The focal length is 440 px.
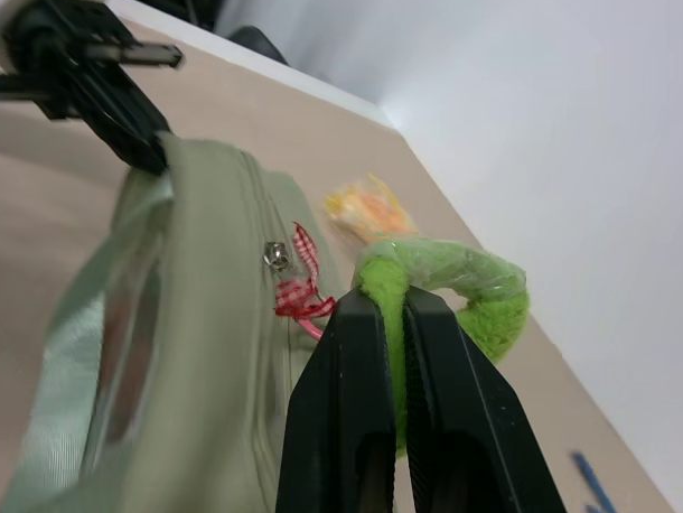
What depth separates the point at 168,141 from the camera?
0.196 metres

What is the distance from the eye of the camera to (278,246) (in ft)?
0.527

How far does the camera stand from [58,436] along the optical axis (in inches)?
7.88

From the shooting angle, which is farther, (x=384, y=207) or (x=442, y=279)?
(x=384, y=207)

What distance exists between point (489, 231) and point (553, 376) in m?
0.253

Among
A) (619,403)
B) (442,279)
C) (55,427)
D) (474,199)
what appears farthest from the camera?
(474,199)

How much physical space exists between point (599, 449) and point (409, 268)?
0.516 meters

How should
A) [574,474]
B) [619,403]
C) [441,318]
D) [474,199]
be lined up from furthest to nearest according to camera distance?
[474,199], [619,403], [574,474], [441,318]

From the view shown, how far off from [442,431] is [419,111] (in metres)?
0.874

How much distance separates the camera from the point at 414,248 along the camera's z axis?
0.325 ft

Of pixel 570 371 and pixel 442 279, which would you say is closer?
pixel 442 279

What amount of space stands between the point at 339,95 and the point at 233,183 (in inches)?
31.10

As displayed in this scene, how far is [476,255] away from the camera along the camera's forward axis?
0.344 feet

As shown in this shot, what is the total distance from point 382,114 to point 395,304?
92.9cm

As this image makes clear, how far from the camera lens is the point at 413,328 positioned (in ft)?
0.249

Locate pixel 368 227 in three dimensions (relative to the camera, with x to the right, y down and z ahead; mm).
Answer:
(30, -31, 479)

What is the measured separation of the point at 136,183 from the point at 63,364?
0.333ft

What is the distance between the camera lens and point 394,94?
0.929 metres

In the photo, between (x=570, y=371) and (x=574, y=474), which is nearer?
(x=574, y=474)

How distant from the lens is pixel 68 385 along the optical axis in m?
0.220

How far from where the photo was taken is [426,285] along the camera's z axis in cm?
9.9

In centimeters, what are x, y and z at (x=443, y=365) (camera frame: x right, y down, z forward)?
(1.6, 1.7, 6.9)

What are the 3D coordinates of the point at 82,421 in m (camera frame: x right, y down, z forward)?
(-0.123, 0.079, 0.209)
